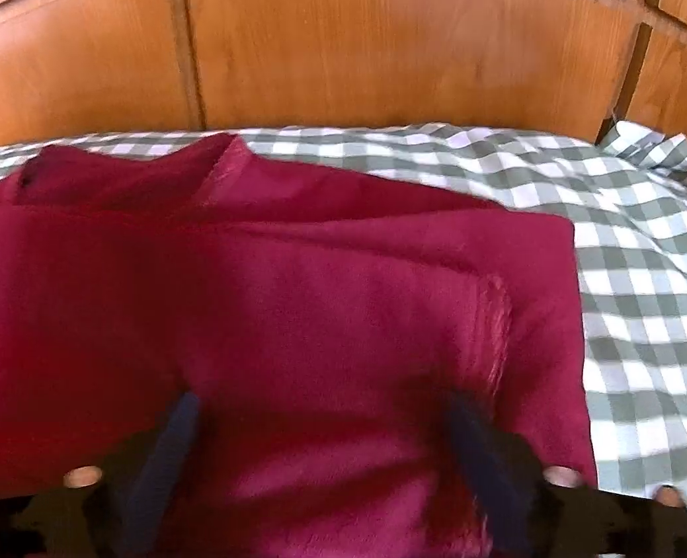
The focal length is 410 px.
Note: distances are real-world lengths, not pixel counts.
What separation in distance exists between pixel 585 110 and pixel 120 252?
375 mm

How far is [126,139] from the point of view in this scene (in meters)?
0.25

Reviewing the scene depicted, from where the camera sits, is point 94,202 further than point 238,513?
Yes

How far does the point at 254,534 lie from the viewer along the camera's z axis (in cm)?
8.5

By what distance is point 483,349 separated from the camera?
4.66 inches

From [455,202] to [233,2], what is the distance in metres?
0.23

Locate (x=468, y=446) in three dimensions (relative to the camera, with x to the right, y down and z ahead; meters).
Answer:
(0.031, 0.040, 0.090)

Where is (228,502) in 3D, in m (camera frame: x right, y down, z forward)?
(-0.029, 0.058, 0.090)

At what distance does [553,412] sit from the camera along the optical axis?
0.11m

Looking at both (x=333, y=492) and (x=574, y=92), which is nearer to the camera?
(x=333, y=492)

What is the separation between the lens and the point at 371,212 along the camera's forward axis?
170 mm

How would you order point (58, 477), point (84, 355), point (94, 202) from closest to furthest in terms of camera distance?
1. point (58, 477)
2. point (84, 355)
3. point (94, 202)

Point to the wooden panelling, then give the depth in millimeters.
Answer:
(358, 49), 277 millimeters

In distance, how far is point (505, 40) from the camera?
264 mm

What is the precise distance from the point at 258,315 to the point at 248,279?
1.2cm

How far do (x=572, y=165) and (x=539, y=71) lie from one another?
0.10 metres

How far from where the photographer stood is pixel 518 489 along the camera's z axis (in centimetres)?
6.7

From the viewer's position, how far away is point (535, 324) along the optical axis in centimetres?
12.7
